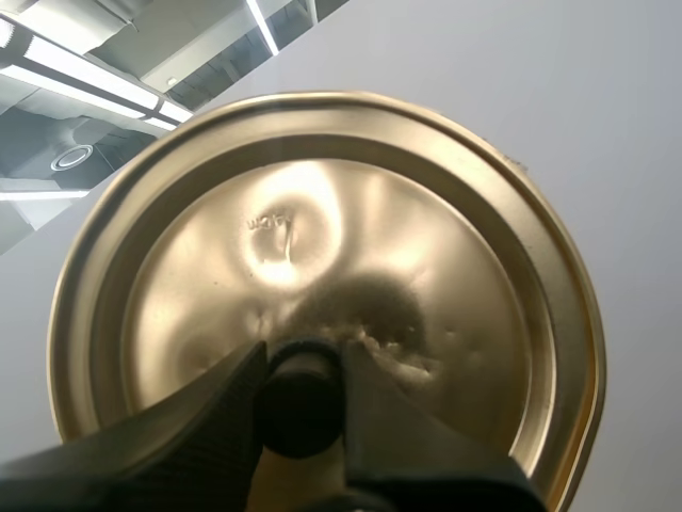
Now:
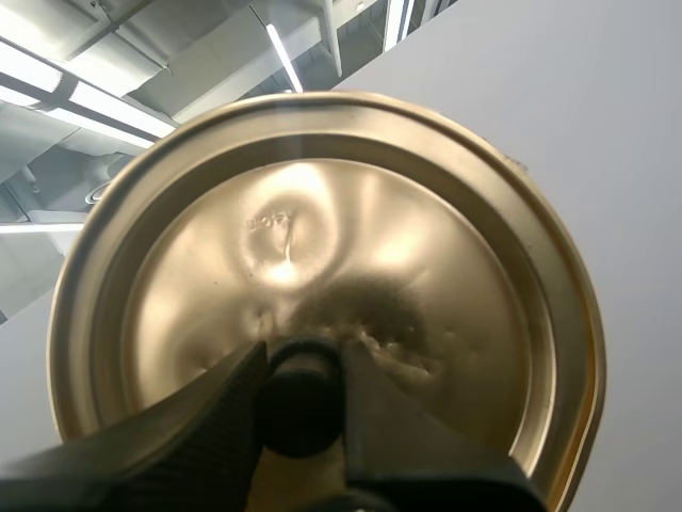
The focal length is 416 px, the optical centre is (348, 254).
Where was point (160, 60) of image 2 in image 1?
[124, 14]
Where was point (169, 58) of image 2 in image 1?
[134, 12]
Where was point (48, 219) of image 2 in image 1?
[11, 187]
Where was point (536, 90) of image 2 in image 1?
[515, 41]
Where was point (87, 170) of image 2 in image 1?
[51, 134]
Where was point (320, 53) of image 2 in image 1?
[295, 11]
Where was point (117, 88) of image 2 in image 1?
[78, 44]
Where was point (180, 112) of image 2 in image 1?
[149, 73]
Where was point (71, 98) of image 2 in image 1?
[27, 55]
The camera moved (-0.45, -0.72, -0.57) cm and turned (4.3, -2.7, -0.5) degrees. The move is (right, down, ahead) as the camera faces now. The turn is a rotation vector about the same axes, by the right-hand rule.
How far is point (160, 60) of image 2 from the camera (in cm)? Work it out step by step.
In image 1: (124, 14)
Lens distortion: small
Without the rotation = (124, 14) rotated by (-4.3, 2.7, 0.5) degrees = (158, 57)
Shift in y = 57 - 60 = -3 px, too small to triangulate
Depth by eye ~ 184.9 cm
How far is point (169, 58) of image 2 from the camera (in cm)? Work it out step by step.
In image 1: (134, 12)
Lens distortion: small
Without the rotation = (134, 12) rotated by (-4.3, 2.7, 0.5) degrees = (168, 55)
Shift in y = 55 - 58 = -3 px, too small to triangulate
Depth by eye ~ 186.4 cm
